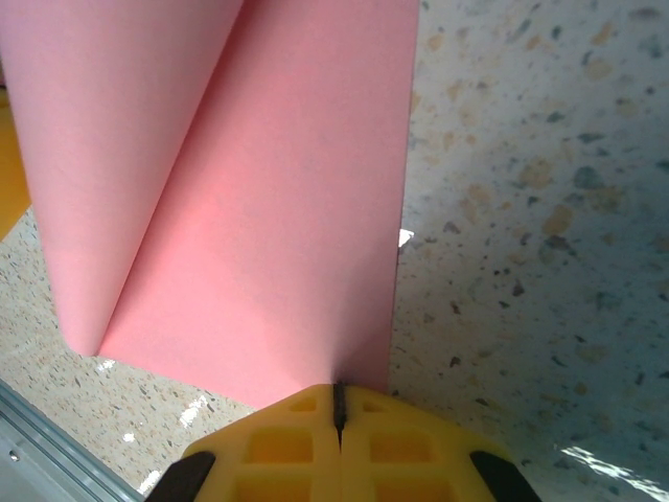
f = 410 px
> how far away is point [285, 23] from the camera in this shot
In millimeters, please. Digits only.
62
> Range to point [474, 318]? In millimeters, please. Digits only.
68
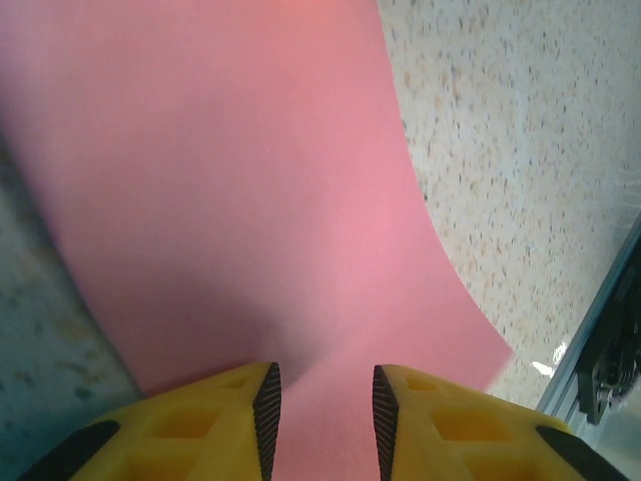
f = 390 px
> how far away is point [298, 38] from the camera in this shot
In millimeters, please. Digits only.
89
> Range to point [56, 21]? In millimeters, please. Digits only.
60
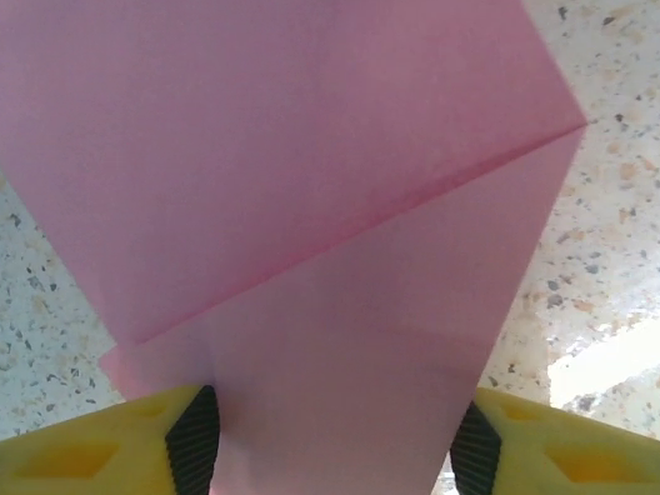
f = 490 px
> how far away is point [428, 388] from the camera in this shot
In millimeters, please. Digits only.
112
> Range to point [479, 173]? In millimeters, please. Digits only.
104
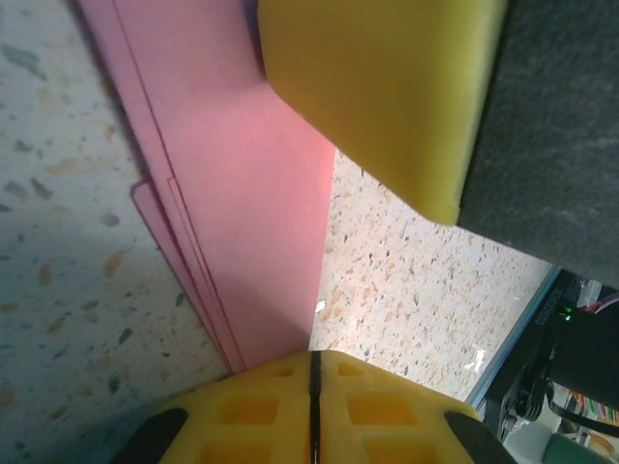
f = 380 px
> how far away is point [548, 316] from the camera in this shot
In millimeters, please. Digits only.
285
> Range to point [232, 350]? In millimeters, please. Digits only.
75
